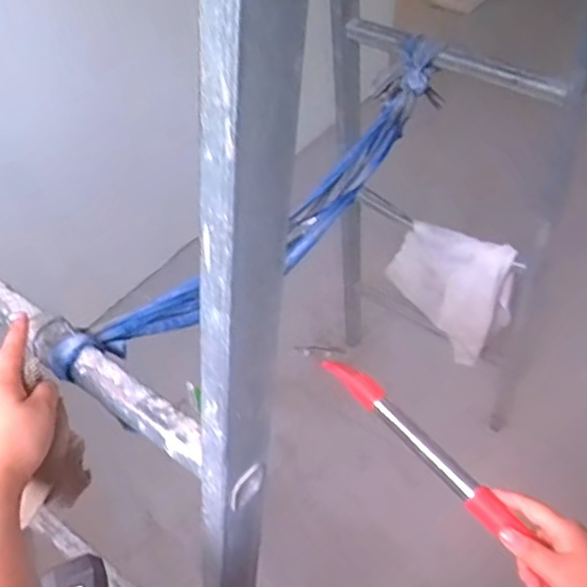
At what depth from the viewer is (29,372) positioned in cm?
47.5

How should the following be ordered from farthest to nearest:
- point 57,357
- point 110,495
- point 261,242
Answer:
point 110,495 → point 57,357 → point 261,242

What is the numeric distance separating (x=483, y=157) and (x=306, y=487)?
99.7cm

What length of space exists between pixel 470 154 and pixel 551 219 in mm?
182

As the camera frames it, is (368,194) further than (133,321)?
Yes

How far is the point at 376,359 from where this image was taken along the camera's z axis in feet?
6.323

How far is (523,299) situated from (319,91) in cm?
61.4

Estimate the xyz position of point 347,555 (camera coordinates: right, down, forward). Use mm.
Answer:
(139, 675, 1569)

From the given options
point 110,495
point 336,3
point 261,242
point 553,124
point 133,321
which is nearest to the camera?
point 261,242

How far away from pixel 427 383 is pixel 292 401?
1.577ft

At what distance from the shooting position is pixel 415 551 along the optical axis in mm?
1501

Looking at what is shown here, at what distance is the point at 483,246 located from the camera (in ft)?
3.941

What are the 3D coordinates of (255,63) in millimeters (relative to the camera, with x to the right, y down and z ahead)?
(-17, -102, 269)

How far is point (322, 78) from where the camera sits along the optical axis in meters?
1.088

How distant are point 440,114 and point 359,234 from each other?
0.537m

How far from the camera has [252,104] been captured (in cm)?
27.8

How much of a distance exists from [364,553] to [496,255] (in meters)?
0.847

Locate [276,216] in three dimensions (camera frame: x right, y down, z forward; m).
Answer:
(-0.010, -0.042, 0.337)

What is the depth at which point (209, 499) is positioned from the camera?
45.4 centimetres

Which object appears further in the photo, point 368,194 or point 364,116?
point 368,194

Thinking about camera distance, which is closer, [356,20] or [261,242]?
[261,242]

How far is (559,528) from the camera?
20.13 inches

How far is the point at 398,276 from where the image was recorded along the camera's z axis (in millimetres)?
1419
